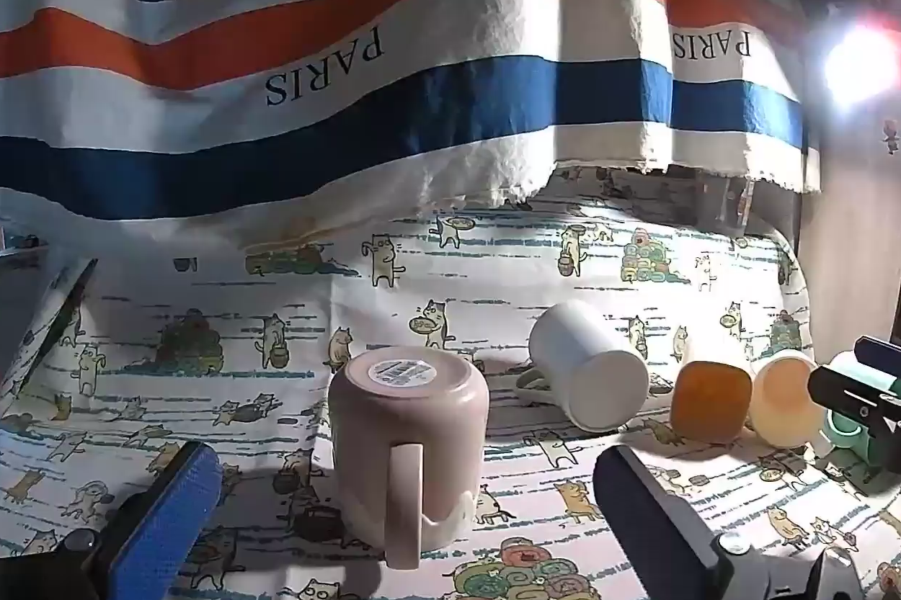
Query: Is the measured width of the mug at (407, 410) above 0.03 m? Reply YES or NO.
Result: YES
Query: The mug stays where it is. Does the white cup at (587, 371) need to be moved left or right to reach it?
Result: left
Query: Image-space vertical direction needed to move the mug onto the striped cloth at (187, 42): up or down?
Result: up
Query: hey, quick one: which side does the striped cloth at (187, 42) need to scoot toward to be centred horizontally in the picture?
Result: right
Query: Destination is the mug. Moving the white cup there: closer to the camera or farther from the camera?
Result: closer
